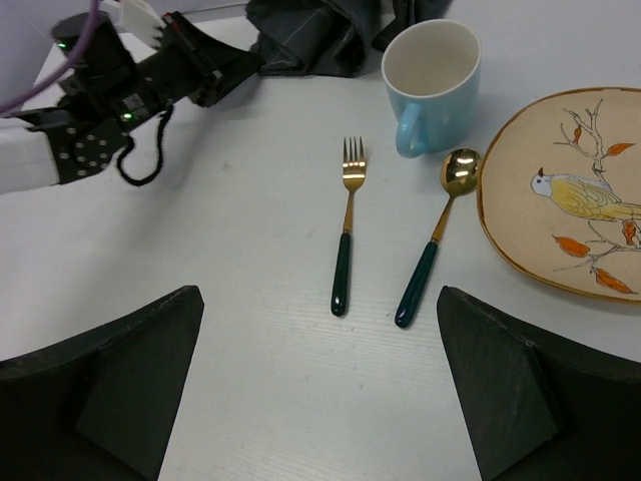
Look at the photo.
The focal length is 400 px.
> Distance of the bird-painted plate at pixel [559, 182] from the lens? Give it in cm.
34.3 cm
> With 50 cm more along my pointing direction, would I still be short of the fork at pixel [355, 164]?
Nope
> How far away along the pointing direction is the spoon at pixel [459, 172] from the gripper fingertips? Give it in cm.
20.7 cm
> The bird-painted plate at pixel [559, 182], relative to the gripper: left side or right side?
Right
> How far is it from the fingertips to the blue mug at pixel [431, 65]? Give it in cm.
28.9 cm
